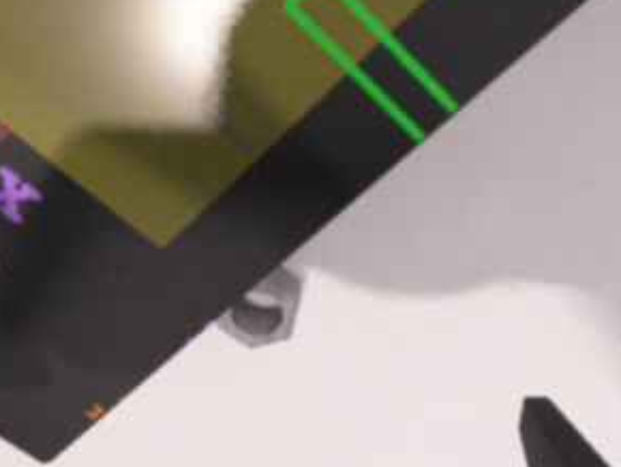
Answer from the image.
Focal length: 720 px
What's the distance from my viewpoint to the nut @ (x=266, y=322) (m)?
Approximately 0.154 m.
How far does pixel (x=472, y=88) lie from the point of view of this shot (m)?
Approximately 0.102 m.
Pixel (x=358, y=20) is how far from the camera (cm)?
Approximately 9.8 cm.
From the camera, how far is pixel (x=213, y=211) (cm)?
Approximately 11.3 cm.
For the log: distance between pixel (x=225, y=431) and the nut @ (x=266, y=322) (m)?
Approximately 0.038 m.
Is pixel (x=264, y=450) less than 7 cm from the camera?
No.
